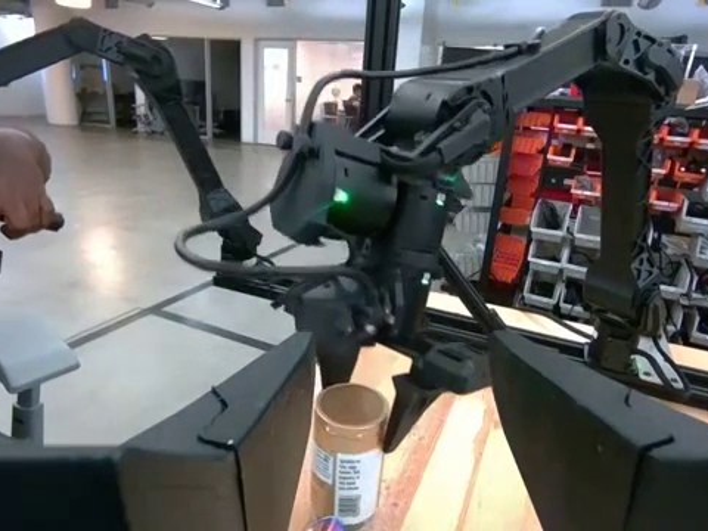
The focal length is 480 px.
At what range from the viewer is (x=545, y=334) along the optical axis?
0.719 metres

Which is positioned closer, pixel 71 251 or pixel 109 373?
pixel 109 373

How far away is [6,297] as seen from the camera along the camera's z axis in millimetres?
2664

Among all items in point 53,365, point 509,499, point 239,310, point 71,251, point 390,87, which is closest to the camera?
point 509,499

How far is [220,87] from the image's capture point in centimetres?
545.6

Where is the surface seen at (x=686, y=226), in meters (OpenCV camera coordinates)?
(1.417, -0.167, 1.991)

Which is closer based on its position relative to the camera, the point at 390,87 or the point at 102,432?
the point at 390,87

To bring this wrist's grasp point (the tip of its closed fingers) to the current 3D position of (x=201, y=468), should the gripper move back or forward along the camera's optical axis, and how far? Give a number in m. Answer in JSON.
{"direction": "back", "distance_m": 0.061}

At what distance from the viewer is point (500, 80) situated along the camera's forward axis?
33.9cm

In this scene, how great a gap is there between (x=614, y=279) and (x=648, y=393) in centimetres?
17.2

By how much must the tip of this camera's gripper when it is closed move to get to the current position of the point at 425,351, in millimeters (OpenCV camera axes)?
(42, 45, 239)

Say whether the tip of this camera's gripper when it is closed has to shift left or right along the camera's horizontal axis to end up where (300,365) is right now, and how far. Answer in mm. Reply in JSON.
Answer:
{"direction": "left", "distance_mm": 20}

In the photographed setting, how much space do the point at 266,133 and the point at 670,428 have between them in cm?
580.6

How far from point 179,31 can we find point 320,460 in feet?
19.715

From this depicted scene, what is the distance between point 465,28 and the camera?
4564 mm

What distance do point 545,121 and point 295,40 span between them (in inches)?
146.38

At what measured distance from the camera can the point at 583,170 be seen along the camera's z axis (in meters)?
2.308

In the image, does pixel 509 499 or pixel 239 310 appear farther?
pixel 239 310

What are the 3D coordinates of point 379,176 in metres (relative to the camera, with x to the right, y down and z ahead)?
(0.017, -0.060, 0.316)

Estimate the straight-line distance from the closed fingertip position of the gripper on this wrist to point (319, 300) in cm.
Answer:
20.8

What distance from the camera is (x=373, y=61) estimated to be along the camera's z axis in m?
0.628

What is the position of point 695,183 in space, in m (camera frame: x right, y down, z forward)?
(1.426, -0.342, 1.951)

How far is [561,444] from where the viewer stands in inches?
2.95

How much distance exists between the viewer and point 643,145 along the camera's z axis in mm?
469

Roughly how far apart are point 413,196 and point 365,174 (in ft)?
0.145

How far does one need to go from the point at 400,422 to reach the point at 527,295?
217.3 cm

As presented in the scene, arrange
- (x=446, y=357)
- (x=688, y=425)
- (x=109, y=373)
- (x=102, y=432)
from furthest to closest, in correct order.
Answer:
(x=109, y=373), (x=102, y=432), (x=446, y=357), (x=688, y=425)
